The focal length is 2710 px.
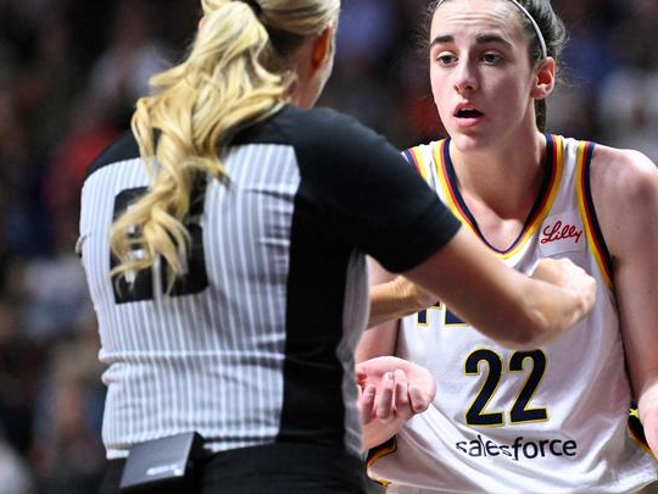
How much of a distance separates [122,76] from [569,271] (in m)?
14.6

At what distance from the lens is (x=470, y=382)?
7132 millimetres

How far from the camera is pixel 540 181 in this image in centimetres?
736

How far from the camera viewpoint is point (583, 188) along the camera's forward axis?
7185 mm

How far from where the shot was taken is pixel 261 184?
4.84 meters

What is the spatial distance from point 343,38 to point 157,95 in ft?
50.3

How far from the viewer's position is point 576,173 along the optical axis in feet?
23.8

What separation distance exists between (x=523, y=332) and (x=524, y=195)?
2.30 m

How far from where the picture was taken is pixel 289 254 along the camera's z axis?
4.84m

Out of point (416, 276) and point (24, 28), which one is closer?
point (416, 276)

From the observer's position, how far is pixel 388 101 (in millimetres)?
19225

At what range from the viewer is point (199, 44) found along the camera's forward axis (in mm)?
5070

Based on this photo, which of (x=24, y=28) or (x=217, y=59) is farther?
(x=24, y=28)

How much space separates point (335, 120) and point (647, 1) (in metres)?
14.2

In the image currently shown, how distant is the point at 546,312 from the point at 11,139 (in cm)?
1538

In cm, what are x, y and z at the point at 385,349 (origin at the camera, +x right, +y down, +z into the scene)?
(15, 28, 729)

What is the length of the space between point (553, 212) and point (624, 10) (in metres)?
12.2

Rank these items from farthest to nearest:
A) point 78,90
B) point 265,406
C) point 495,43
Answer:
point 78,90 → point 495,43 → point 265,406

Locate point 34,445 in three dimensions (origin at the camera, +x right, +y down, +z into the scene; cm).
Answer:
(-180, 122, 1664)

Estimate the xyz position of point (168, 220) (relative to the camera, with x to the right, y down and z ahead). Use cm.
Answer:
(-28, -5, 479)

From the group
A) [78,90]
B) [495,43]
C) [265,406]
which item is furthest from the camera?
[78,90]

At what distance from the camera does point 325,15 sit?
5.24 m

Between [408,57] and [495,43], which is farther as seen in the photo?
[408,57]
